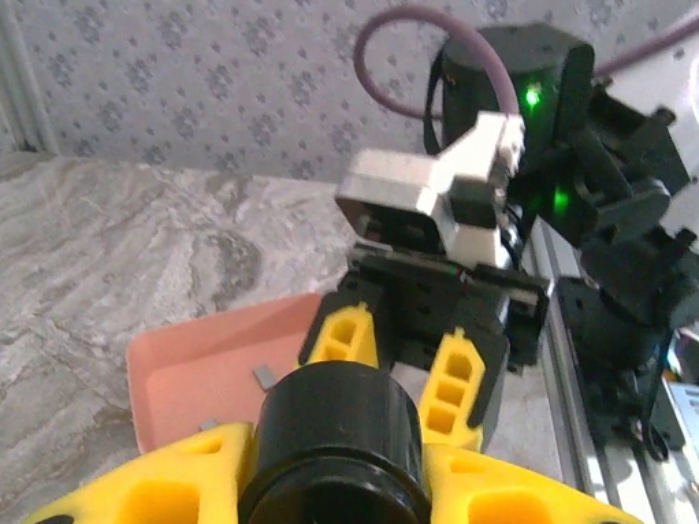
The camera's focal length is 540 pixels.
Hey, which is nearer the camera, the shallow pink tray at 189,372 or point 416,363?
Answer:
That would be point 416,363.
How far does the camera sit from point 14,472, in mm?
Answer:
Approximately 384mm.
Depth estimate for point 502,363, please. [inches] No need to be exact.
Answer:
8in.
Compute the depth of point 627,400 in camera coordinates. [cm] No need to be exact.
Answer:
The depth is 46cm.
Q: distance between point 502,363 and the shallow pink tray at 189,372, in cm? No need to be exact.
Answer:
32cm or so.
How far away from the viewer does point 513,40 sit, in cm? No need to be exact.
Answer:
I'd estimate 26cm.
